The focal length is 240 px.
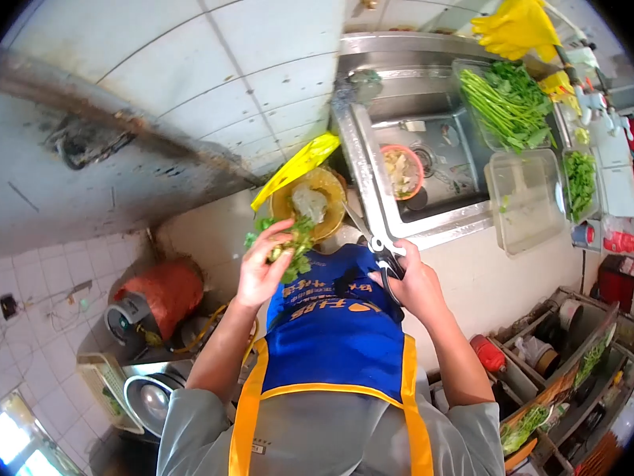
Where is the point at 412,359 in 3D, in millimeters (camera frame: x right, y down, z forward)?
(143, 178, 307)

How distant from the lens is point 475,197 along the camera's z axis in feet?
2.400

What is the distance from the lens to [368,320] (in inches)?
14.76

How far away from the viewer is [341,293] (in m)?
0.494

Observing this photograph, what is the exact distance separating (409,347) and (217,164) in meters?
0.722

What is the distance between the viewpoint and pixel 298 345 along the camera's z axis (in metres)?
0.323

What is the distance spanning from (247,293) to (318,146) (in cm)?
52.7

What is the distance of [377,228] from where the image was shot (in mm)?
527

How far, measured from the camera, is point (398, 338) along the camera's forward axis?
1.164 feet

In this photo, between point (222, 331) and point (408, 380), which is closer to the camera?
point (408, 380)

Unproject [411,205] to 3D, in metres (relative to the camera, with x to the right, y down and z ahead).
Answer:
(0.292, -0.101, 0.708)

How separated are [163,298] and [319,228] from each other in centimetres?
73.3

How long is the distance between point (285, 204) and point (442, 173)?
661 millimetres

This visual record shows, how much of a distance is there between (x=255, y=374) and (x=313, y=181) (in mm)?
786

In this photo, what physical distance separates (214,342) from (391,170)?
2.066 feet

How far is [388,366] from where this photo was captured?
0.283 meters

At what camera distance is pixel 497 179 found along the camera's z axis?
49.7cm

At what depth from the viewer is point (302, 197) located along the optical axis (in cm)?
98.1

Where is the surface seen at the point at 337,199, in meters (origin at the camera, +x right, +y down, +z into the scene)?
(0.083, -0.155, 0.960)
